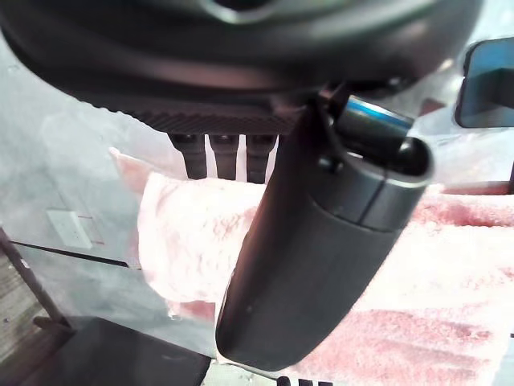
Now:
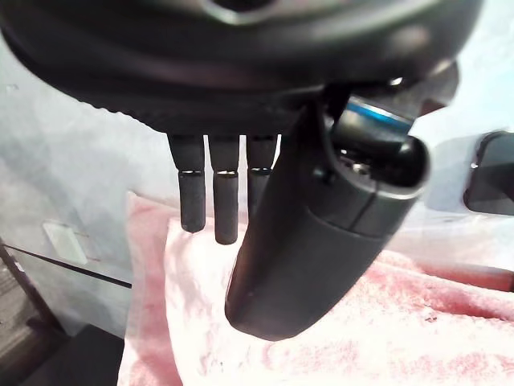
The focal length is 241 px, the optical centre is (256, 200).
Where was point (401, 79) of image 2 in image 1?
on the gripper
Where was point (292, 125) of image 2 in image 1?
on the gripper
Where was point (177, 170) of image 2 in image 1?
moved
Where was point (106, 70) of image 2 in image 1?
on the gripper
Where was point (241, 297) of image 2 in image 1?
on the gripper
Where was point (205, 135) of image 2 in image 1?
on the gripper
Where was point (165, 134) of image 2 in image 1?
on the gripper
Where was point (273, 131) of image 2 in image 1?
on the gripper
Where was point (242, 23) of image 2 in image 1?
on the gripper
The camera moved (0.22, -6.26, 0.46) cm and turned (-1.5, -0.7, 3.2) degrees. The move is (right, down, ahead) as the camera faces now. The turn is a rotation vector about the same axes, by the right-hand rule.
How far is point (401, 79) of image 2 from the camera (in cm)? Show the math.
In image 1: it moves with the camera, so can't triangulate
Depth by eye: about 5.0 cm
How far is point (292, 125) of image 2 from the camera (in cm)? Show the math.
In image 1: it moves with the camera, so can't triangulate
Depth by eye: about 7.6 cm
